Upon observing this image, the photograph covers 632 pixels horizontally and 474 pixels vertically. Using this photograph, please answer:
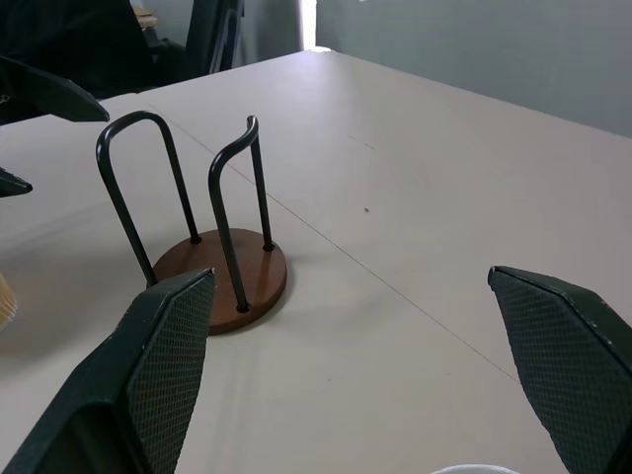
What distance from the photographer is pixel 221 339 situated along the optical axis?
260 millimetres

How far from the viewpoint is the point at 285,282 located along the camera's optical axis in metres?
0.30

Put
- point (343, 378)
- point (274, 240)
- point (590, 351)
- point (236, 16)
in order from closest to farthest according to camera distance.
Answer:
1. point (590, 351)
2. point (343, 378)
3. point (274, 240)
4. point (236, 16)

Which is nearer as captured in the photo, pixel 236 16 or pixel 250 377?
pixel 250 377

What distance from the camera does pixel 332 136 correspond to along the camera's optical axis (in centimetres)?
49.5

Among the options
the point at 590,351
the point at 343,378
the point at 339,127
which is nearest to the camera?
the point at 590,351

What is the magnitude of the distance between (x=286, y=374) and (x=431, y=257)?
0.496 ft

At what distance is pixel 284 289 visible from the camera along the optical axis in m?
0.29

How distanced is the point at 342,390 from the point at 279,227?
0.537 feet

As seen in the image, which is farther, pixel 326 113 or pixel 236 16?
pixel 236 16

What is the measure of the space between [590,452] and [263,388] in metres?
0.19

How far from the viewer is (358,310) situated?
0.904 feet

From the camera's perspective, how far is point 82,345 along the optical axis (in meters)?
0.26

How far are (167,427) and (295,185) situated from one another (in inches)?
13.70

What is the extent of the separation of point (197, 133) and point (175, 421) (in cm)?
48.6

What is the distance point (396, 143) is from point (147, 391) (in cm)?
45.4

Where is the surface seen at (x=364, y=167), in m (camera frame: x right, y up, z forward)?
(0.060, 0.077, 0.432)

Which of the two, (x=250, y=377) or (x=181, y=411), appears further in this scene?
(x=250, y=377)

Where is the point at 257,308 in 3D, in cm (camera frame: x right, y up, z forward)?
(-3.7, -5.0, 27.1)

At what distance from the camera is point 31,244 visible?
340mm

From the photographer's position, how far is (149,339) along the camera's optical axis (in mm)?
65

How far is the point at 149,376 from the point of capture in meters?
0.06

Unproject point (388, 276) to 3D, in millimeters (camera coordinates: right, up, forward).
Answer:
(59, -31, 300)
